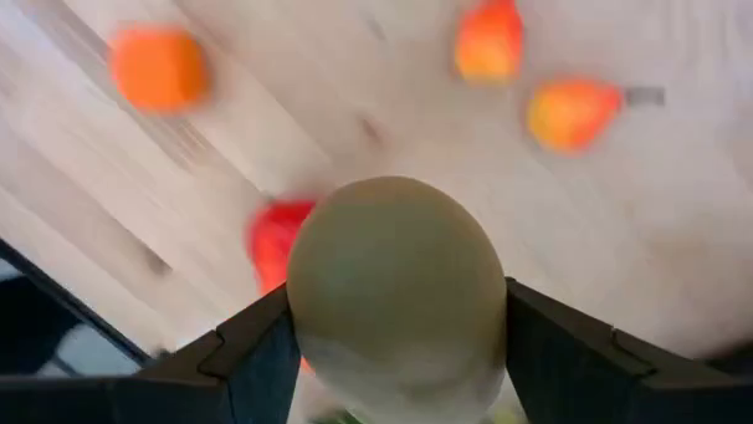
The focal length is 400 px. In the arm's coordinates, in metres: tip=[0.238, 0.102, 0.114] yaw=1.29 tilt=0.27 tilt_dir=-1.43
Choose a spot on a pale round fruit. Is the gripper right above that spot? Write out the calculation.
Pale round fruit: at (398, 290)
Spot straight below the gripper: (396, 293)
Error right in the picture ≈ 0.004 m
Error up in the picture ≈ 0.016 m
Picture right, in the arm's axes = (cos(yaw), sin(yaw)) = (cos(1.29), sin(1.29)) = (0.277, 0.961)
Picture up, in the arm's axes = (-sin(yaw), cos(yaw)) = (-0.961, 0.277)
Move = error right · picture right + error up · picture up = 0.004 · (0.277, 0.961) + 0.016 · (-0.961, 0.277) = (-0.014, 0.008) m
Goal = tip + move = (0.238, 0.102) + (-0.014, 0.008) = (0.224, 0.110) m
Length of the move = √((-0.014)² + 0.008²) = 0.016 m
Lined up (within 0.02 m)? 0.016 < 0.02, so yes
